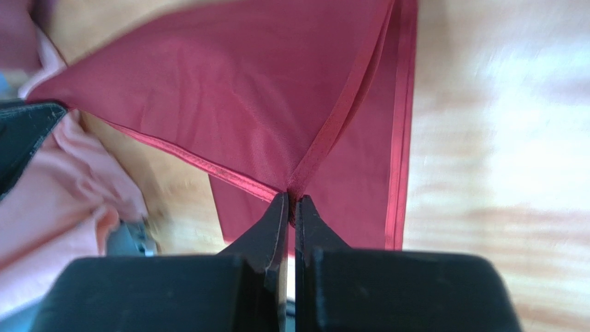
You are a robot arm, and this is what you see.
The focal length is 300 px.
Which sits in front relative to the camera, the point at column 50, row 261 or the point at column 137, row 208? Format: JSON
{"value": "point at column 50, row 261"}
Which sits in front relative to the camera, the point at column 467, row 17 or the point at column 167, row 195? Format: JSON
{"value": "point at column 467, row 17"}
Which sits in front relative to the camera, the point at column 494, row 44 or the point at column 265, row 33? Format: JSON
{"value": "point at column 494, row 44"}
